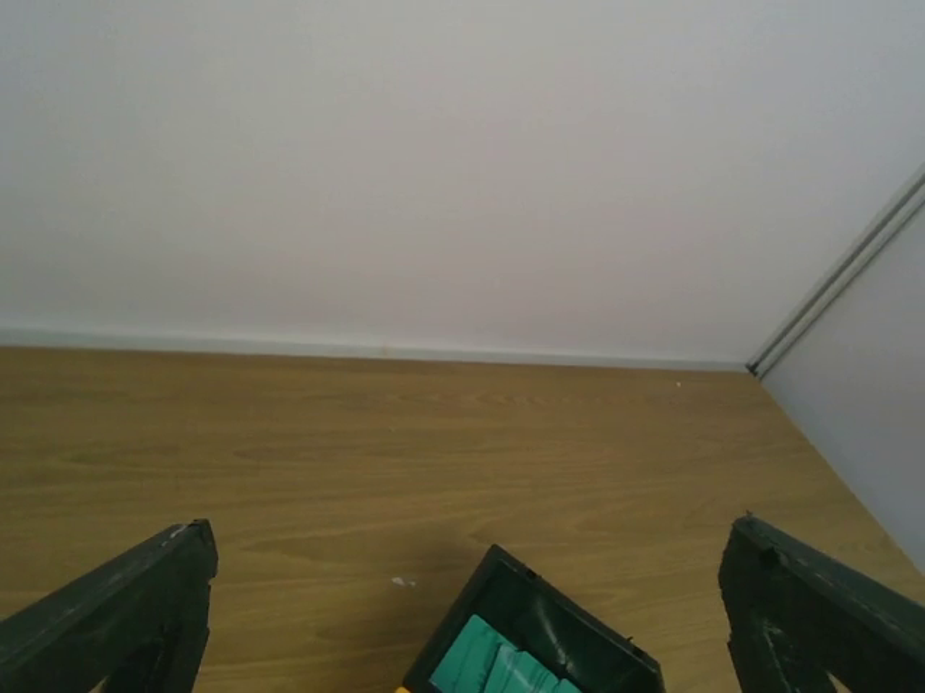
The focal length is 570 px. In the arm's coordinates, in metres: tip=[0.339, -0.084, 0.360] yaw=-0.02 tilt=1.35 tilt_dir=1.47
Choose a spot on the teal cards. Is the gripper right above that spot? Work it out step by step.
Teal cards: at (499, 667)
Spot straight below the gripper: below the image
Error right in the image ≈ 0.145 m
Error up in the image ≈ 0.125 m
Image right, in the arm's axes = (cos(yaw), sin(yaw)) = (cos(-0.02), sin(-0.02)) = (1.000, -0.020)
Image up, in the arm's axes = (-sin(yaw), cos(yaw)) = (0.020, 1.000)
Move = error right * image right + error up * image up = 0.145 * (1.000, -0.020) + 0.125 * (0.020, 1.000) = (0.147, 0.122) m
New position = tip + move = (0.339, -0.084) + (0.147, 0.122) = (0.486, 0.038) m
Distance to move = sqrt(0.147^2 + 0.122^2) = 0.191 m
Lined up (within 0.02 m)? 0.191 >= 0.02, so no
